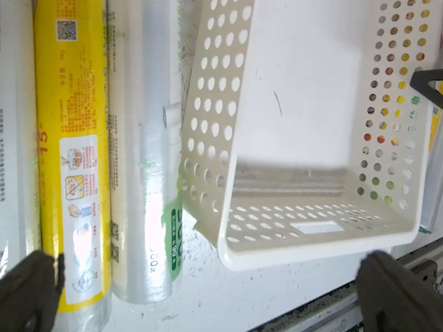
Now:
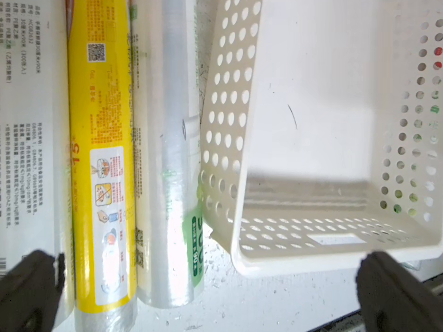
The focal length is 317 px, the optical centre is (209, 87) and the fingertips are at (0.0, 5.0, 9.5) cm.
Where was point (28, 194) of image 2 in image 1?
out of view
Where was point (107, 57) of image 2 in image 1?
[79, 36]
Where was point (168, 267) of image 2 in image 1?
[145, 262]
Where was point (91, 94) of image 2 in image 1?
[61, 78]
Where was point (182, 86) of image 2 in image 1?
[163, 71]
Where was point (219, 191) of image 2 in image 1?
[204, 181]
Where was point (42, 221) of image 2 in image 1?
[4, 218]
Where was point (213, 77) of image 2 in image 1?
[199, 61]
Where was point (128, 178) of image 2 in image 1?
[102, 169]
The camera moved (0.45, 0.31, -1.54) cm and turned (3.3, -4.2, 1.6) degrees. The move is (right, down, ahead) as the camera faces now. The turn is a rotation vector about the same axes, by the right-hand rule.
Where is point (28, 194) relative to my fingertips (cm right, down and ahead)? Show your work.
In image 1: out of view, so can't triangulate
Depth: about 16.8 cm
Right of the camera: about -9.6 cm
Down from the camera: about 5.3 cm
Offset = (right, down, depth) - fingertips = (-9.6, 5.3, 16.8) - (0.0, 5.0, 9.5) = (-9.6, 0.3, 7.3) cm
Is that point where the fingertips would close? no
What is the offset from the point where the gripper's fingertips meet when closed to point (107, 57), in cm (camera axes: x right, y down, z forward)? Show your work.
In image 1: (79, 36)
Lens distortion: small
With the camera's turn undone = (79, 36) rotated by (-3.3, 4.2, -1.6) degrees = (105, 59)
Parallax in x = 105 - 107 = -2 px, too small to triangulate
Depth: about 19.9 cm
Right of the camera = (x - centre x) * depth / focal length = (107 - 209) * 19.9 / 317 = -6.4 cm
Down from the camera = (y - centre y) * depth / focal length = (57 - 87) * 19.9 / 317 = -1.9 cm
Offset = (right, down, depth) - fingertips = (-6.4, -1.9, 19.9) - (0.0, 5.0, 9.5) = (-6.4, -6.9, 10.4) cm
Is that point where the fingertips would close? no
